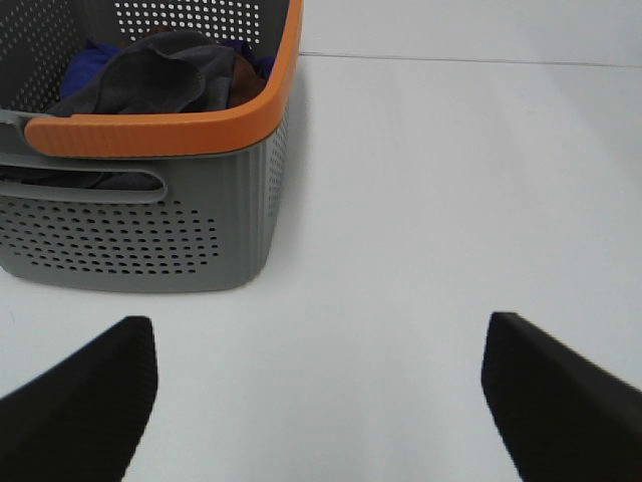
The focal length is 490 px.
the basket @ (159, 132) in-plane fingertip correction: left by 0.09 m, up by 0.02 m
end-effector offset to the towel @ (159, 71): left by 0.14 m, up by 0.04 m, forward by 0.37 m
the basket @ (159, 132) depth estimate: 0.28 m
